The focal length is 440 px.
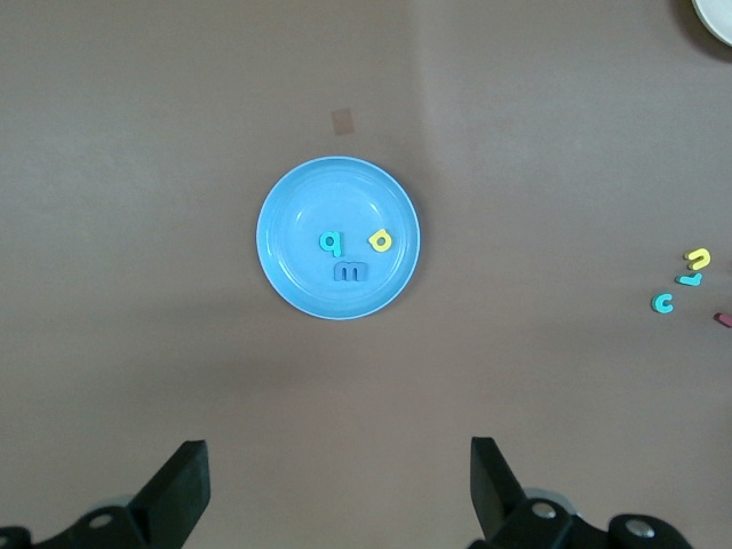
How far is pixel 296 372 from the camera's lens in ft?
1.93

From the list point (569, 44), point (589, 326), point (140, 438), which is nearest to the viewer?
point (569, 44)

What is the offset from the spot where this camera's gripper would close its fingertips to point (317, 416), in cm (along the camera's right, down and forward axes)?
(-6.0, 12.4, 43.5)

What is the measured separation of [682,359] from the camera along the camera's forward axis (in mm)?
574

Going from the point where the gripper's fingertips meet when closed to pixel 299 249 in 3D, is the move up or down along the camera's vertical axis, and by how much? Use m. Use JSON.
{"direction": "up", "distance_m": 0.099}

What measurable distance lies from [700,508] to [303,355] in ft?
1.92

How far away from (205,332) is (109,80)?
1.089ft

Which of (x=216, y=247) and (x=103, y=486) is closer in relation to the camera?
(x=216, y=247)

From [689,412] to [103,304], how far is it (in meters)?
0.79

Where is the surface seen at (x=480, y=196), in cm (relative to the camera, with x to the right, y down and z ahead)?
(13.8, -10.3, 54.8)

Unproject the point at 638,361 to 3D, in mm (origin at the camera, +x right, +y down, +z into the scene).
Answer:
(353, 108, 576)

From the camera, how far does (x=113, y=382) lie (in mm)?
599

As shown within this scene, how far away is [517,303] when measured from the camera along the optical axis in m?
0.57

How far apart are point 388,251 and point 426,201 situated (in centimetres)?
7.7

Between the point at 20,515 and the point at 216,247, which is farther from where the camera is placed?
the point at 20,515

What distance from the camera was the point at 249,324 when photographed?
58.1 cm

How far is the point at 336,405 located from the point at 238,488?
0.623 ft

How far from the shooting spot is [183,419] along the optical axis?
60.5 cm

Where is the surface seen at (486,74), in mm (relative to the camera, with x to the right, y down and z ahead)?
(139, -244, 525)

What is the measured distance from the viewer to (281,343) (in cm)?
58.4

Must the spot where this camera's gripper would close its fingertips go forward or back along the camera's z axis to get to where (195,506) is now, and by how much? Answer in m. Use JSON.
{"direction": "back", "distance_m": 0.025}

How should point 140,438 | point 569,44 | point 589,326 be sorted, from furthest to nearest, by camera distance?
point 140,438, point 589,326, point 569,44

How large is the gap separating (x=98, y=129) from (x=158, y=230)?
141mm

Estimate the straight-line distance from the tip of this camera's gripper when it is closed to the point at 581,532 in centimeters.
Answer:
8.7

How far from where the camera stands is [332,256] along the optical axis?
0.56m

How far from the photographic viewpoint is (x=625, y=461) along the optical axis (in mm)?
599
